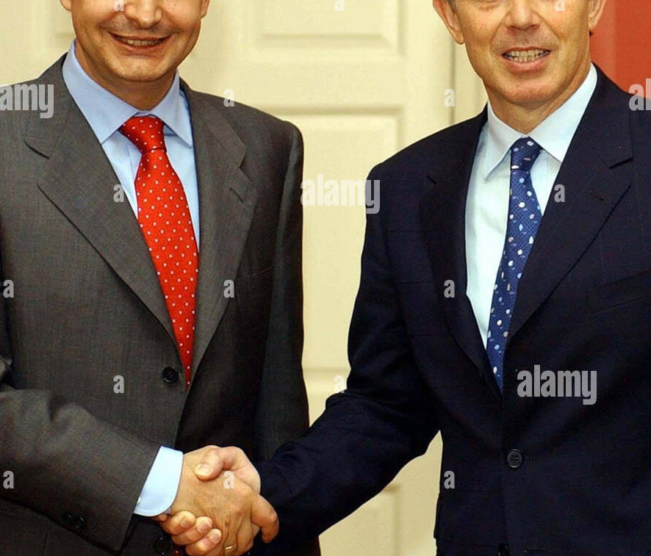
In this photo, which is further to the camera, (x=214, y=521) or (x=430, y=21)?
(x=430, y=21)

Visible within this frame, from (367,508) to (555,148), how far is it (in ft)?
5.50

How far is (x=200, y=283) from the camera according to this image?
215 cm

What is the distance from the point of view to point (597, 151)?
201cm

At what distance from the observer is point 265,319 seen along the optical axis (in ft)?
7.51

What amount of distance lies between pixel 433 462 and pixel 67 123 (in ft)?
5.41

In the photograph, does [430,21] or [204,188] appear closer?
[204,188]

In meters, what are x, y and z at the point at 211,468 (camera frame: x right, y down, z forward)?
(-0.19, 0.32, 2.12)

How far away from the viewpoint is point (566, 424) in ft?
6.36

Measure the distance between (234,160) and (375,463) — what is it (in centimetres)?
63

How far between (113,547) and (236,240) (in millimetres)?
567

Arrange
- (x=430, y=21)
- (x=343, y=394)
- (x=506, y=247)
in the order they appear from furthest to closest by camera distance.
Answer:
(x=430, y=21), (x=343, y=394), (x=506, y=247)

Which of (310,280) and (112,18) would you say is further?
(310,280)

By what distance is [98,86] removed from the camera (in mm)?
2241

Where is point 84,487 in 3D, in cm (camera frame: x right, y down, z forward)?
(-39, 34, 205)

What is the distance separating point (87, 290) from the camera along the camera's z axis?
6.88ft

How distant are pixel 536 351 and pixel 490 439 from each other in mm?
168

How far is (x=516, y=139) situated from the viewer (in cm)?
209

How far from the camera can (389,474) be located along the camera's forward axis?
2.41 metres

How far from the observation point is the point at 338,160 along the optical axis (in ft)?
11.3

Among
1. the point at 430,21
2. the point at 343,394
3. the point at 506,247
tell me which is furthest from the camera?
the point at 430,21

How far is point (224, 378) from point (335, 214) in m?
1.32

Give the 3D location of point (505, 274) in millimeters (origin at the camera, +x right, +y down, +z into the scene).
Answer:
(291, -6, 2010)
